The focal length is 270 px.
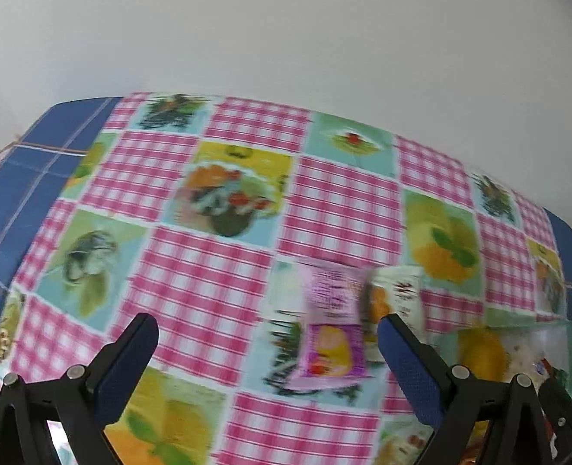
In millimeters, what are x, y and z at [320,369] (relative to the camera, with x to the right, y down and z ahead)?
(26, 96, 170)

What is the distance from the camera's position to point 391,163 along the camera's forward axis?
313 millimetres

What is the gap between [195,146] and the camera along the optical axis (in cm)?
29.8

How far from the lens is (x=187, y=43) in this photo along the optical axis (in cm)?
28.3

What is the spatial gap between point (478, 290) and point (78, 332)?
1.395 feet

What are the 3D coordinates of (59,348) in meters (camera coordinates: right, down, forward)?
(-0.217, 0.112, 0.169)

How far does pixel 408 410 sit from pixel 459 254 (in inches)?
7.09

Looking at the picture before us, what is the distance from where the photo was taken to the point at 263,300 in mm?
223

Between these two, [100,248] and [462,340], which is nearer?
[462,340]

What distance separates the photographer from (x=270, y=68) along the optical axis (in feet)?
0.994

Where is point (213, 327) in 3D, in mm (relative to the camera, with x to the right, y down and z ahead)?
(-60, 80, 207)

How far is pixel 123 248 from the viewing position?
23.3 cm

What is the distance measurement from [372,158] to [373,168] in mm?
16

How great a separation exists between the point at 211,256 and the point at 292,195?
0.104 m

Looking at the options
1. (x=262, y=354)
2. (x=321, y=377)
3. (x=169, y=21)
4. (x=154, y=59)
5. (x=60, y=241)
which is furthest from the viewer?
(x=154, y=59)

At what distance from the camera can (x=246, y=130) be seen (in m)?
0.313

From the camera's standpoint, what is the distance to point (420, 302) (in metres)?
0.215

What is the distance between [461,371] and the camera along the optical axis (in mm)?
65

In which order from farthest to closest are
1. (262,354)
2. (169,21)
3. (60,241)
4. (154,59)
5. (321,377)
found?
(154,59)
(169,21)
(60,241)
(262,354)
(321,377)

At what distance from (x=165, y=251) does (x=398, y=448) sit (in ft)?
0.946

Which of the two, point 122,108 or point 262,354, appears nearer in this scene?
point 262,354

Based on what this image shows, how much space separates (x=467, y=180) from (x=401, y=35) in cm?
22.1
